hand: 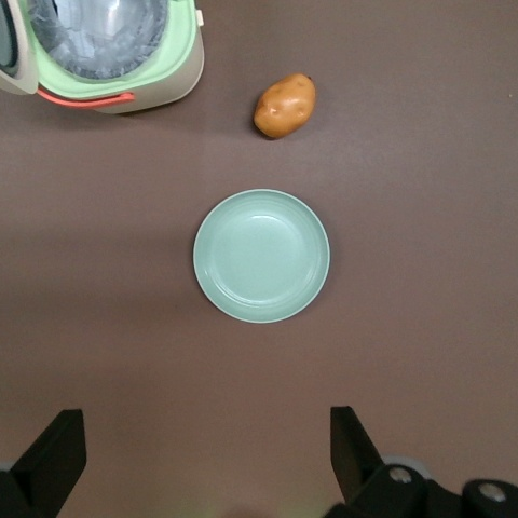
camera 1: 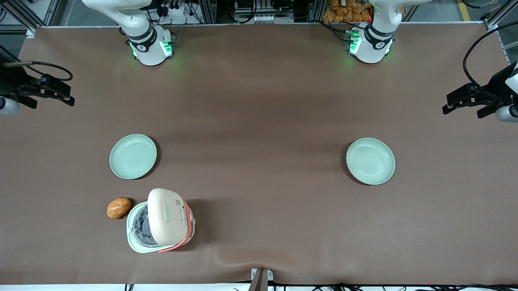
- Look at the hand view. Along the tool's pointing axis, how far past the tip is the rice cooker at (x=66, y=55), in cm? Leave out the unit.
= 29.5
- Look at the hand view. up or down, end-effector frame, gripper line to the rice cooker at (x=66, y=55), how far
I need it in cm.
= up: 22.5
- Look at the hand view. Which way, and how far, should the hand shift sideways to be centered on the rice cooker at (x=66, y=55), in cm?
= left: 16.6
